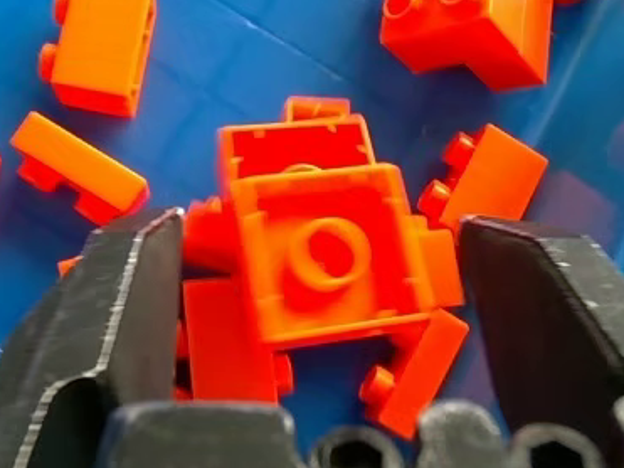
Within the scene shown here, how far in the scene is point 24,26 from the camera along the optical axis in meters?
0.172

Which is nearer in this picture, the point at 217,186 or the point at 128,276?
the point at 128,276

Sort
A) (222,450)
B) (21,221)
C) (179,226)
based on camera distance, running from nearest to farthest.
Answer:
(222,450) → (179,226) → (21,221)

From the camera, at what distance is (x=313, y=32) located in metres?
0.192

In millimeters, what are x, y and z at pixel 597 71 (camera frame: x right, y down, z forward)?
(83, -47, 196)

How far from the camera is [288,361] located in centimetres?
15.6

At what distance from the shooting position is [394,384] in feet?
0.512

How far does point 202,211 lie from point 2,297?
0.174 feet

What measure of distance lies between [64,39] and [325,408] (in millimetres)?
108

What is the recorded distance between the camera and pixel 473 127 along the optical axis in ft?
0.646

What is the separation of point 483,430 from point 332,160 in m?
0.099

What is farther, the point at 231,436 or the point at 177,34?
the point at 177,34

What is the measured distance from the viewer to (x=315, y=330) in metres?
0.131

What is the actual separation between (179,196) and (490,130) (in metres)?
0.084

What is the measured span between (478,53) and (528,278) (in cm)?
10.9

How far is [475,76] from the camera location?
0.660 feet

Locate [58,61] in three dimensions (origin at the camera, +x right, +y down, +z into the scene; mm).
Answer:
(-60, -41, 152)

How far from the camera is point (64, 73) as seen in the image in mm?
152

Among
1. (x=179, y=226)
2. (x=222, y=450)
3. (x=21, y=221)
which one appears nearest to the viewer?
(x=222, y=450)

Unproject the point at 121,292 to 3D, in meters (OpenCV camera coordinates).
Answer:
(-0.021, 0.006, 0.073)

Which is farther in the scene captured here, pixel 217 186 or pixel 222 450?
pixel 217 186

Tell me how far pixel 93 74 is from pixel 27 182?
0.110 ft

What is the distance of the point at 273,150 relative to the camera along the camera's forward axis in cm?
15.0
